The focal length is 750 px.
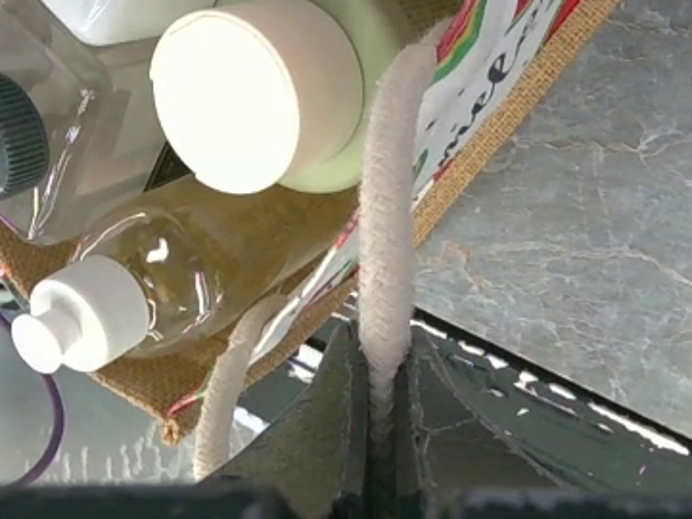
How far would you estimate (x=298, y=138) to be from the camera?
0.18 metres

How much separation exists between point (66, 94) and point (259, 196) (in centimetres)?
6.3

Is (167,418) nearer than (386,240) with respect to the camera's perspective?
No

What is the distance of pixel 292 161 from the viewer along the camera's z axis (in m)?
0.19

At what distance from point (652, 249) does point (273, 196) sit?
0.17 m

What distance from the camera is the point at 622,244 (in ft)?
1.02

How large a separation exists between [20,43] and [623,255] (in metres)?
0.24

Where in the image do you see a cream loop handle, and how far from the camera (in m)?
(390, 171), 0.134 m

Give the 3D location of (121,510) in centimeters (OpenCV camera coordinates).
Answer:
(-1.0, 1.1, 3.4)

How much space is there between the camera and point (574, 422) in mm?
355

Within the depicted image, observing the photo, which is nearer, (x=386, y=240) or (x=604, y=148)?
(x=386, y=240)

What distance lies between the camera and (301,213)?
0.821 feet

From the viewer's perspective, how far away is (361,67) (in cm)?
20.2

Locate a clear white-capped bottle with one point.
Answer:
[91, 311]

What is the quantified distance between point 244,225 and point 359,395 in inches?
5.39

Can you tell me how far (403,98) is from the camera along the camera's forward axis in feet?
0.48

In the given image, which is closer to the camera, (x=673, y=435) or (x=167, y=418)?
(x=167, y=418)

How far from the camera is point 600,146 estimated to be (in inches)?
11.85

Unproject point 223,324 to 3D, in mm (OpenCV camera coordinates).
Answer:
(-39, 21, 241)
